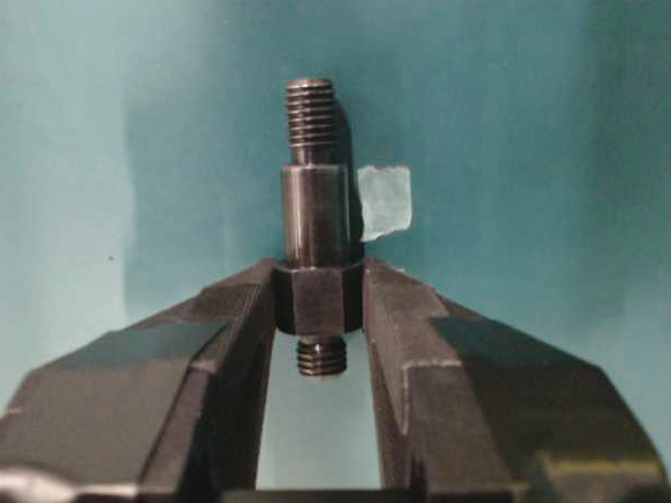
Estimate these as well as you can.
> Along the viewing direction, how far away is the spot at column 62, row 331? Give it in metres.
The depth is 0.175 metres.
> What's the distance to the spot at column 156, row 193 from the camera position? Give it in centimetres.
Approximately 16.6 centimetres.
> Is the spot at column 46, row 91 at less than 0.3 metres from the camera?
yes
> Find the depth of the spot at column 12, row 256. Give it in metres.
That's 0.170 metres.
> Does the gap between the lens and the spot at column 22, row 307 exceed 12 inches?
no
